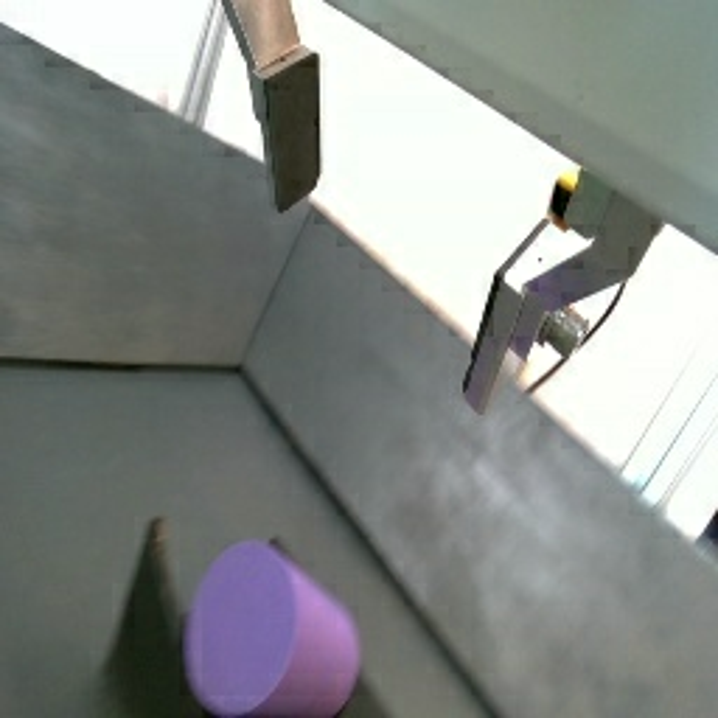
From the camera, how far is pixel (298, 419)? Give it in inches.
18.3 inches
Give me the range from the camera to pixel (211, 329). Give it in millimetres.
480 millimetres
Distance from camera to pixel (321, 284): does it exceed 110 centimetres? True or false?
False
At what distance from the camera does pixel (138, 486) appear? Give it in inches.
12.6 inches
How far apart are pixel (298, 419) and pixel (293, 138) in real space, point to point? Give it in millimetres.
342 millimetres
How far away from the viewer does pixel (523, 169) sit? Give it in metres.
0.543 metres
